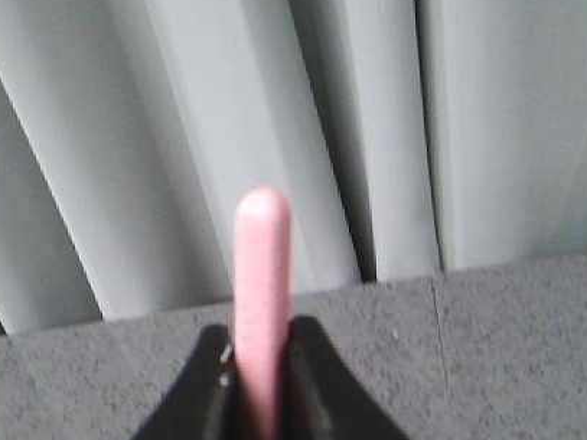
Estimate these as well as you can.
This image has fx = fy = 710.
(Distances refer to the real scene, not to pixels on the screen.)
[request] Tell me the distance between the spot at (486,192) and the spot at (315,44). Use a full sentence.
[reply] The spot at (486,192) and the spot at (315,44) sit about 13.6cm from each other.
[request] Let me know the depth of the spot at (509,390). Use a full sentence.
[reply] The depth of the spot at (509,390) is 37.1cm.
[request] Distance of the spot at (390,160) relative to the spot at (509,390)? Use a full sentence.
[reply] As the crow flies, the spot at (509,390) to the spot at (390,160) is 14.1cm.
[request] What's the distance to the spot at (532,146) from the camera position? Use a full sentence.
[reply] From where the picture was taken, the spot at (532,146) is about 42.8cm away.
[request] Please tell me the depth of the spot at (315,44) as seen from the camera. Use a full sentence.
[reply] The spot at (315,44) sits 42.5cm from the camera.
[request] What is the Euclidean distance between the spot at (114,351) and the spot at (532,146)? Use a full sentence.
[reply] The segment joining the spot at (114,351) and the spot at (532,146) has a length of 29.3cm.
